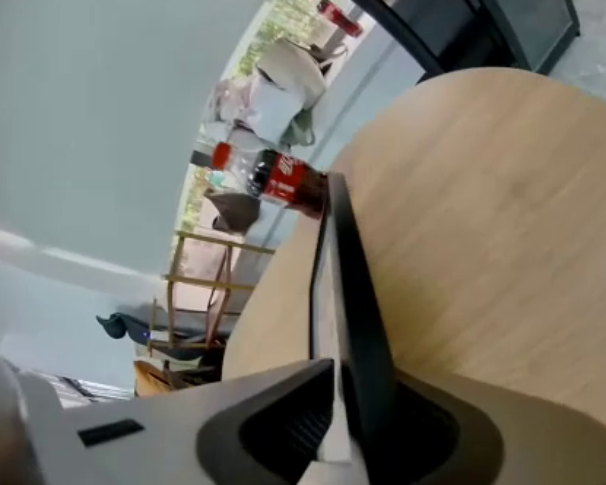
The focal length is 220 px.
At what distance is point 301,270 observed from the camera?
33.0 cm

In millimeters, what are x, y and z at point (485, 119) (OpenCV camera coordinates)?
(138, -103, 126)

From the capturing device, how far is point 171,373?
0.78 meters

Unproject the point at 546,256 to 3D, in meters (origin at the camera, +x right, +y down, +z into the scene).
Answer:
(0.129, 0.005, 0.074)

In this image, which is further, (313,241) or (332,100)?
(332,100)

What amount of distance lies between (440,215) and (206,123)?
36.09 inches

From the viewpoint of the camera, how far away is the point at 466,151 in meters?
0.14

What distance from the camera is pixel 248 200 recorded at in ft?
3.30

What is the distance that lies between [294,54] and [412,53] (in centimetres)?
40.9

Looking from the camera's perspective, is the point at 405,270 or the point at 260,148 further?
the point at 260,148

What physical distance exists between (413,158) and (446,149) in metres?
0.04

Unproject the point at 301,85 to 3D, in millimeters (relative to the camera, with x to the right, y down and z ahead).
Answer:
(-26, -537, 691)

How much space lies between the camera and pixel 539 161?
0.281ft

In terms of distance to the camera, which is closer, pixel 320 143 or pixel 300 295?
pixel 300 295

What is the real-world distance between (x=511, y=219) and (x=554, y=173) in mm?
41

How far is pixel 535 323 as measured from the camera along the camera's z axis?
2.81 inches

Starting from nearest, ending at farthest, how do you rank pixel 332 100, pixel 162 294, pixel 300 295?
1. pixel 300 295
2. pixel 332 100
3. pixel 162 294

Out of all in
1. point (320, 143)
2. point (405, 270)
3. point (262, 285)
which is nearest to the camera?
point (405, 270)

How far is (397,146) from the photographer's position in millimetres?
213

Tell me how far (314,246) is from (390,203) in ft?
0.46

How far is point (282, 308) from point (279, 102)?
2.209ft

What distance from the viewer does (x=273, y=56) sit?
0.64 m

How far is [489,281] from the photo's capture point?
10.2 cm
